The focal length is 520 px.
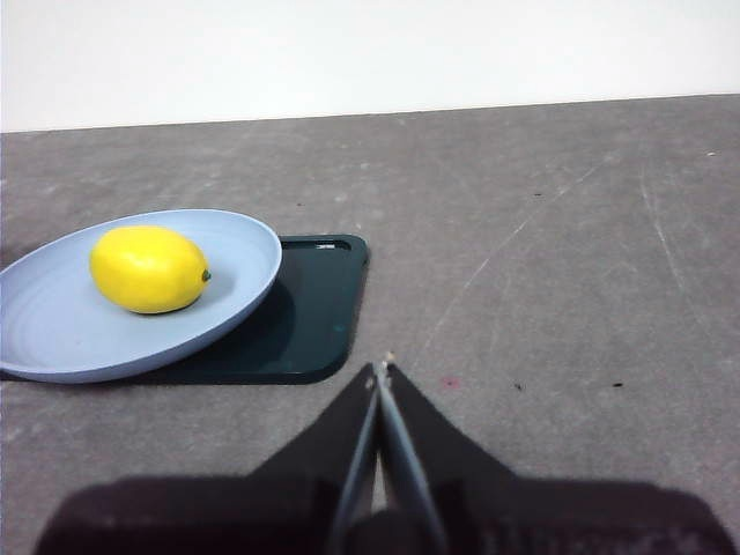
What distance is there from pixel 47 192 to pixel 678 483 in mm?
616

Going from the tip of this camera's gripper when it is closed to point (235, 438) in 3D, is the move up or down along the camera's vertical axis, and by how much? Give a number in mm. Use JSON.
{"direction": "down", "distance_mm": 55}

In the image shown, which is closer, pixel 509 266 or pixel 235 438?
pixel 235 438

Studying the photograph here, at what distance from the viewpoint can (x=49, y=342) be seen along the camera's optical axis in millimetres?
331

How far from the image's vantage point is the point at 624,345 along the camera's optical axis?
12.03 inches

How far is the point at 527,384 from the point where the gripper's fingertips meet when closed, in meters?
0.184

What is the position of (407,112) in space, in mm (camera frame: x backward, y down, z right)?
(-723, -226, 39)

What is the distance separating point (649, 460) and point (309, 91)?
622 mm

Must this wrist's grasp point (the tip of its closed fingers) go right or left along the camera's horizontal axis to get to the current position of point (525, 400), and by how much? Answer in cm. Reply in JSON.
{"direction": "right", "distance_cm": 7.7}

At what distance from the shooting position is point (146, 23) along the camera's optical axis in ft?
2.226

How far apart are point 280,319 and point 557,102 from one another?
0.543 meters

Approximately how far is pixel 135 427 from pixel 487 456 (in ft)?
0.821

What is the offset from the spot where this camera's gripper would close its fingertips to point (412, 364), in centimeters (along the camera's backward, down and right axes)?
(-18.2, 2.3, 1.8)

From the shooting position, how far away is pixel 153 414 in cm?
28.8

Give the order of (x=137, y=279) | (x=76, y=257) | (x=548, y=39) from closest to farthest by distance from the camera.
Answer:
(x=137, y=279), (x=76, y=257), (x=548, y=39)

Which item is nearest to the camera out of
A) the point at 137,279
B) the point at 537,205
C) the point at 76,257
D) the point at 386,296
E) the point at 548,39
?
the point at 137,279

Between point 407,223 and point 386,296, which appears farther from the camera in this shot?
point 407,223

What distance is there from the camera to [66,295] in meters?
0.372

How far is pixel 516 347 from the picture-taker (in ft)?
1.020

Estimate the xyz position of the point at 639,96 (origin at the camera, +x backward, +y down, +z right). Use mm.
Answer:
(-698, -239, 347)

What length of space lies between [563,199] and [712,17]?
39.5 cm

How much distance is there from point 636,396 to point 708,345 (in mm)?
64

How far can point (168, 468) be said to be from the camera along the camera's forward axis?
10.14 inches

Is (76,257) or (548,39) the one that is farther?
(548,39)

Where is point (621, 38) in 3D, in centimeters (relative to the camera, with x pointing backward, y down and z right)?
(-66.1, -30.0, 30.6)

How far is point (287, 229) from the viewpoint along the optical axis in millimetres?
458

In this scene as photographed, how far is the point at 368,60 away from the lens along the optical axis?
0.690 m
